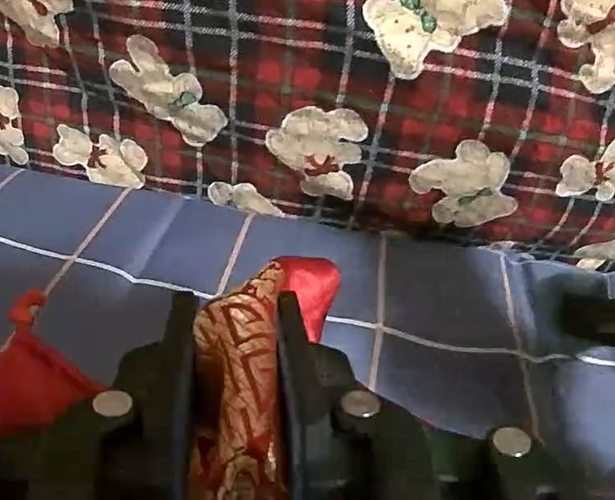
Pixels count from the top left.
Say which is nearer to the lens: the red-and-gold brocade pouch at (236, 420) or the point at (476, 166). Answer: the red-and-gold brocade pouch at (236, 420)
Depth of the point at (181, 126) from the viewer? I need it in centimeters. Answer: 30.0 cm
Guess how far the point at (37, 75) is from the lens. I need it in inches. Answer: 11.4 in
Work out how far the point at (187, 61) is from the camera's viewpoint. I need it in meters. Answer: 0.258 m
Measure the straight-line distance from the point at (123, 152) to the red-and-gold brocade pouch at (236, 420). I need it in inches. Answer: 11.0 in
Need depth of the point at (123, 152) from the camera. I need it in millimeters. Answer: 329 mm
